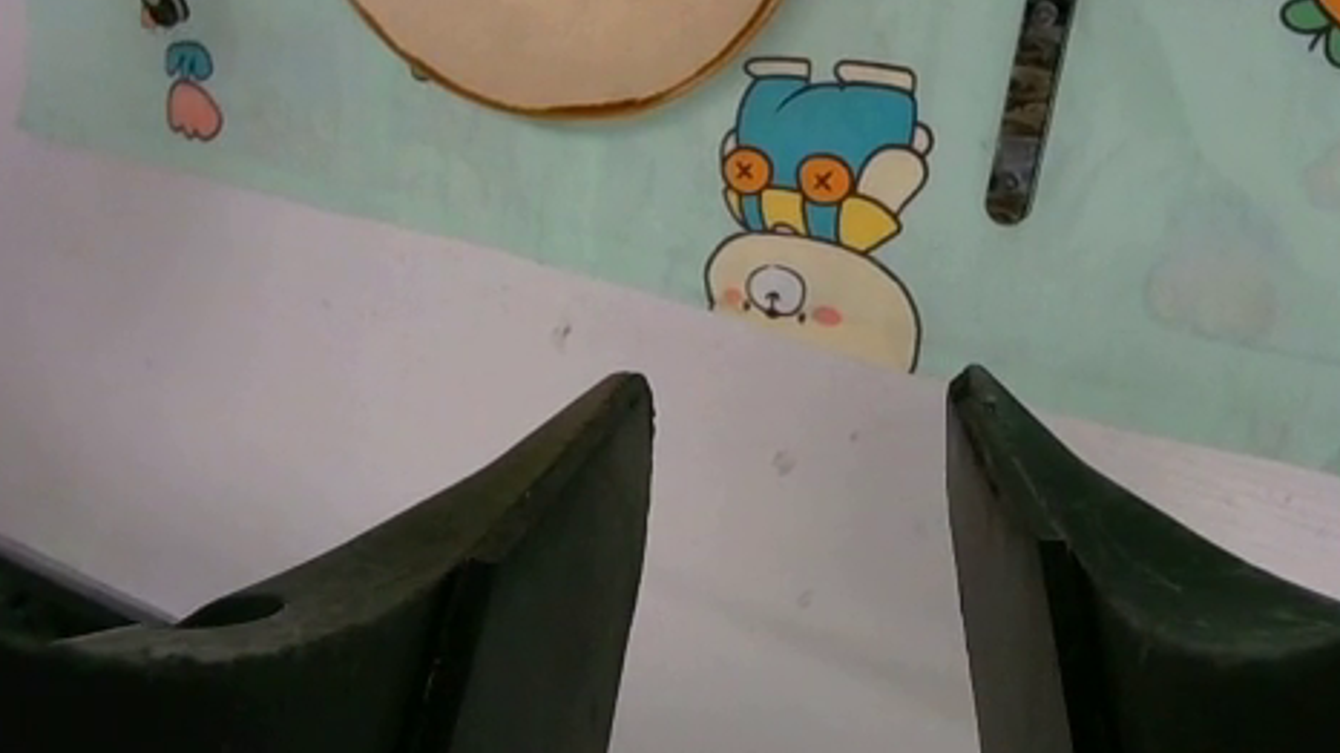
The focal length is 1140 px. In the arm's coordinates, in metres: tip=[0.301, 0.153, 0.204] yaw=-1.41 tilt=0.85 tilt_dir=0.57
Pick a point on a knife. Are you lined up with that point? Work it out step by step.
Knife: pixel (1013, 162)
Where the gripper would land if lowered vertically: (1091, 247)
Offset right in the image ≈ -0.021 m
Offset up in the image ≈ 0.023 m
Image right, in the arm's axes = (cos(yaw), sin(yaw)) = (cos(-1.41), sin(-1.41)) = (0.160, -0.987)
Image up, in the arm's axes = (-sin(yaw), cos(yaw)) = (0.987, 0.160)
Move = offset right × image right + offset up × image up = -0.021 × (0.160, -0.987) + 0.023 × (0.987, 0.160) = (0.019, 0.024) m
Target = tip + move = (0.301, 0.153) + (0.019, 0.024) = (0.320, 0.177) m
Distance to move = √(0.019² + 0.024²) = 0.031 m
Lined up (within 0.02 m)? 0.031 ≥ 0.02, so no
